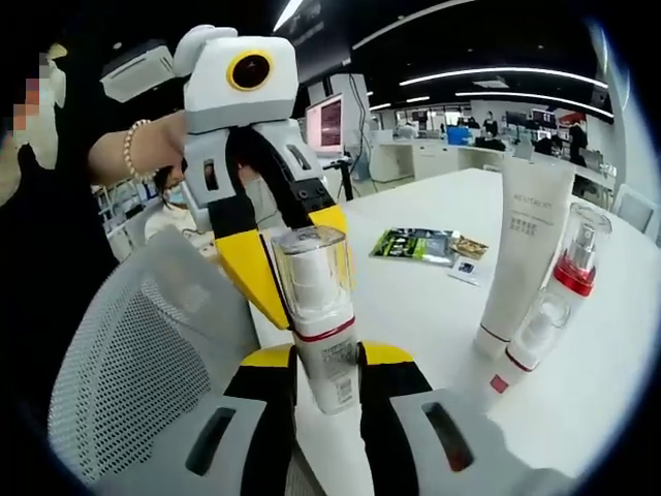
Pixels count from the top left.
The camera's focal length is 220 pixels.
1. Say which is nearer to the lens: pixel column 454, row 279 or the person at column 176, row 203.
It's pixel column 454, row 279.
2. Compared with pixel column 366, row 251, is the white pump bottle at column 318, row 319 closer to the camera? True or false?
true
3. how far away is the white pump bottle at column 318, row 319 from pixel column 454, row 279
27.3cm
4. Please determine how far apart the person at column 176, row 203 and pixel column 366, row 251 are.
That's roughly 78.9cm.
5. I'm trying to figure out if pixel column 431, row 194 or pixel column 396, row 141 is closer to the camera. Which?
That's pixel column 431, row 194.
